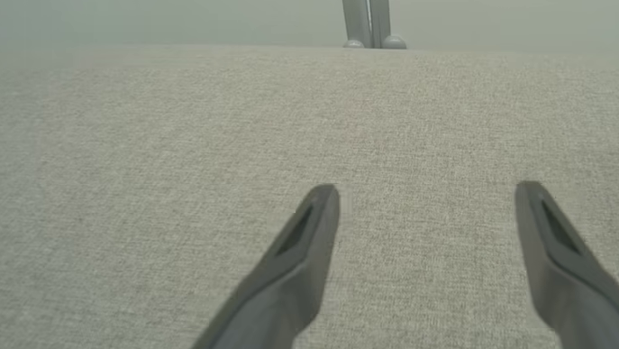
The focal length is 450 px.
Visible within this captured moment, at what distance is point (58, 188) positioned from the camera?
0.294 metres

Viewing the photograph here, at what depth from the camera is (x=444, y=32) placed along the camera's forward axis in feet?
2.236

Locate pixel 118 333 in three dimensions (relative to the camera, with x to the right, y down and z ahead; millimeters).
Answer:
(-77, 65, 206)

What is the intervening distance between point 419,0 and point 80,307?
613mm

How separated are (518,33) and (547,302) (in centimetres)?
67.0

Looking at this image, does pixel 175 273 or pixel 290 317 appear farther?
pixel 175 273

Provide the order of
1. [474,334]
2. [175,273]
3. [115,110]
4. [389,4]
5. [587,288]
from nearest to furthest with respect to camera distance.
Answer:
1. [587,288]
2. [474,334]
3. [175,273]
4. [115,110]
5. [389,4]

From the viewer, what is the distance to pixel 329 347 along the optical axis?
0.178 metres

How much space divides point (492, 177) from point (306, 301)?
174 millimetres

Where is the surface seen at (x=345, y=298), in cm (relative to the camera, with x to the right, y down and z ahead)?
(1.6, 5.3, 19.3)

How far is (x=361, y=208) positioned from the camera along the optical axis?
0.230 meters

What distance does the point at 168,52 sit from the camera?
454 millimetres

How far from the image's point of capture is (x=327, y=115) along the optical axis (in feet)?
1.000

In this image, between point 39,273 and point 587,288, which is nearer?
point 587,288

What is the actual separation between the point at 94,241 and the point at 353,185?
132mm

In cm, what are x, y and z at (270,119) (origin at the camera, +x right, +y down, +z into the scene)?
(-2.5, -3.7, 31.2)

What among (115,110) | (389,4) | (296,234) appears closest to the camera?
(296,234)

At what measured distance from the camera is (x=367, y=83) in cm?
33.8

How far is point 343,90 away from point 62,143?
0.191 m

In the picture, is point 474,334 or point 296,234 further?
point 474,334

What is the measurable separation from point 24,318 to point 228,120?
6.13 inches

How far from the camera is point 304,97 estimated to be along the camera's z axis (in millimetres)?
333

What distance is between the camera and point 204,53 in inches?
17.42
